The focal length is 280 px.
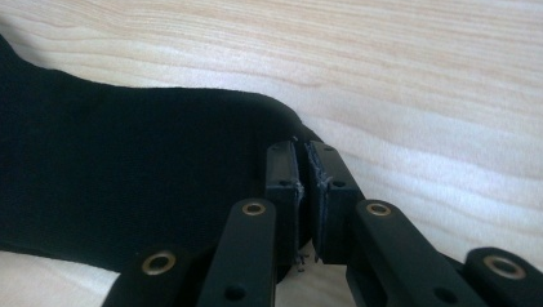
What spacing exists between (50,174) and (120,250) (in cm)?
5.1

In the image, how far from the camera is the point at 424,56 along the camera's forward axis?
0.132 metres

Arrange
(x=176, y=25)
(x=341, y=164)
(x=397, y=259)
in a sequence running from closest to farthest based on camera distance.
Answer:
(x=397, y=259)
(x=341, y=164)
(x=176, y=25)

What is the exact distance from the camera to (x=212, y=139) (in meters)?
0.109

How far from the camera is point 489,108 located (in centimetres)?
11.9

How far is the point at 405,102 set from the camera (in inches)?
4.92

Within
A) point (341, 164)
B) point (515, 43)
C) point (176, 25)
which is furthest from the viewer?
point (176, 25)

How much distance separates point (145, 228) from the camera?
0.320 feet

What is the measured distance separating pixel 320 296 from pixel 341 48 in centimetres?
11.3

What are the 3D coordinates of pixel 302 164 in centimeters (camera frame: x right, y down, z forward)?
(1.1, 0.4, 9.6)

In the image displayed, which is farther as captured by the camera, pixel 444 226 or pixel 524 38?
pixel 524 38

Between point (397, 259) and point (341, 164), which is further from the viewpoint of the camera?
point (341, 164)

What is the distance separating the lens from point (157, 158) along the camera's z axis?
0.364 ft

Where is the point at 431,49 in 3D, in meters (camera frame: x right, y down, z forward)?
(0.076, -0.050, 0.133)

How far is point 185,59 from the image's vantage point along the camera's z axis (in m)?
0.151

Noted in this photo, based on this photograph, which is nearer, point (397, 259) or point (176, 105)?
point (397, 259)

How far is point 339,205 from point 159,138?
0.078 m

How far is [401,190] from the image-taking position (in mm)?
112

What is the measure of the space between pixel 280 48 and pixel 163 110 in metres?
0.067

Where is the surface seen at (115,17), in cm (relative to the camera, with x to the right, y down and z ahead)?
(-9.6, -8.4, 17.1)

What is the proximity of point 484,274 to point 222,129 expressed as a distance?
0.291ft

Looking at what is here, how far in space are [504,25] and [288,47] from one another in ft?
0.339

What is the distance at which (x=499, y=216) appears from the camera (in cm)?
10.4
